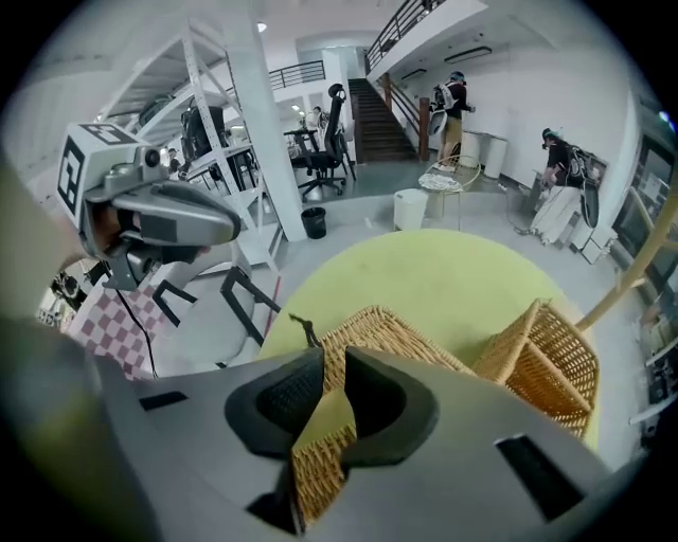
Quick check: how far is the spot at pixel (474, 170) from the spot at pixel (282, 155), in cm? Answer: Around 331.7 centimeters.
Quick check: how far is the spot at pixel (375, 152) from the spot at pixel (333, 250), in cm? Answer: Around 273.8 centimeters.
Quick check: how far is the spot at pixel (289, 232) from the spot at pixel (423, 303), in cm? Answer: Around 160.3 centimeters.
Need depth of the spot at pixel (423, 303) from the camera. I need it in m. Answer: 0.232 meters, roughly.
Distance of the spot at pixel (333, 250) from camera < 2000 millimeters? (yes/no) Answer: Yes.
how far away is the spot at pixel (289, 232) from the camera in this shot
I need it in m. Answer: Estimated at 1.636 meters.
